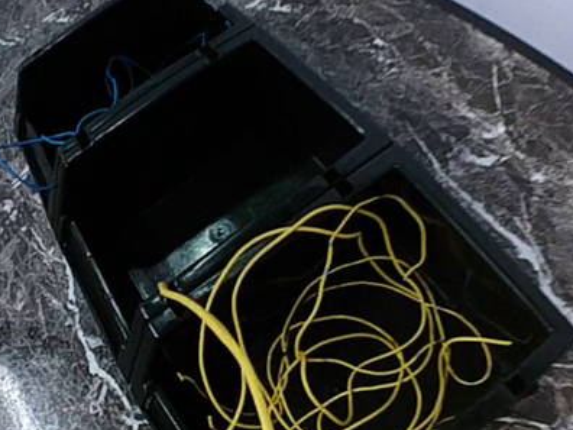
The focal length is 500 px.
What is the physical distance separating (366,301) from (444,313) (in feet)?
0.15

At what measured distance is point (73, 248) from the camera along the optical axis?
0.28 meters

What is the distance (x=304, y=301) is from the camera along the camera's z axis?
0.27m

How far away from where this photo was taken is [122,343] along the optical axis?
249 millimetres

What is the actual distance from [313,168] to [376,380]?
0.458 feet

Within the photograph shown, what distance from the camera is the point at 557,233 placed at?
0.27 meters

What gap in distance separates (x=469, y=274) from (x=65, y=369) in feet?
0.82

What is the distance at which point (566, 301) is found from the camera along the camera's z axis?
0.25 m

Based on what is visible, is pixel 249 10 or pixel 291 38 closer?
pixel 291 38

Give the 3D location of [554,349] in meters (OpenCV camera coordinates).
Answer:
(0.106, 0.051, 0.170)

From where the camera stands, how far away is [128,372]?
0.775ft

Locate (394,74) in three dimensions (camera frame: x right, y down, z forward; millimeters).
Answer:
(79, -104, 350)

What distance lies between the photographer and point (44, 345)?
300 mm

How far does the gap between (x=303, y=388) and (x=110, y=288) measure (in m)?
0.12

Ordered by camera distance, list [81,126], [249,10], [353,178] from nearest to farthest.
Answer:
1. [353,178]
2. [81,126]
3. [249,10]

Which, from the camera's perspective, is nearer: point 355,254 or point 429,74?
point 355,254

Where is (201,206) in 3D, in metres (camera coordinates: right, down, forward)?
(-0.056, -0.006, 0.323)

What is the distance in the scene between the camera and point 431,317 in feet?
0.85

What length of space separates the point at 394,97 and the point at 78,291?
0.841ft

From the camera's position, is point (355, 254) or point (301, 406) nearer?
point (301, 406)

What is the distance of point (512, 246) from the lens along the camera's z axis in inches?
10.78

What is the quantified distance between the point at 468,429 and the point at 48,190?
0.930 ft

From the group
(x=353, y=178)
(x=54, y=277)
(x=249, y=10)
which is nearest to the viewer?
(x=353, y=178)
